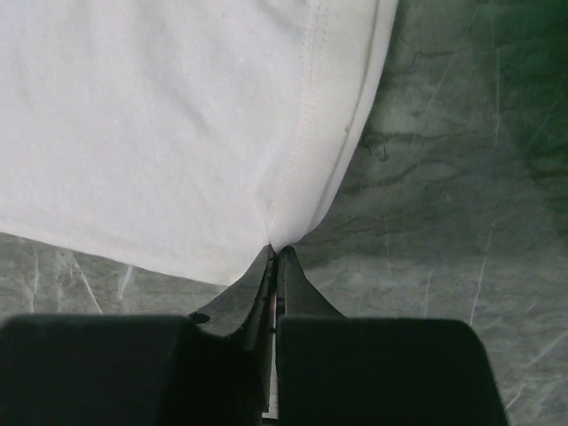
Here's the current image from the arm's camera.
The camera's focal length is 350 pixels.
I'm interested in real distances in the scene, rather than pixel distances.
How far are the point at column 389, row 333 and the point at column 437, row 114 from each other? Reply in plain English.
0.114 m

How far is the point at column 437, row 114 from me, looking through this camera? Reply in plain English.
Somewhere near 0.127 m.

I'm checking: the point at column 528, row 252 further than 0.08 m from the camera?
yes

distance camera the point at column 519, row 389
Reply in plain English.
Roughly 0.194 m from the viewpoint.

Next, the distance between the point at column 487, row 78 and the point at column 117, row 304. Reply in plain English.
My estimate is 0.212 m.

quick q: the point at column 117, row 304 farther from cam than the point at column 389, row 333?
yes

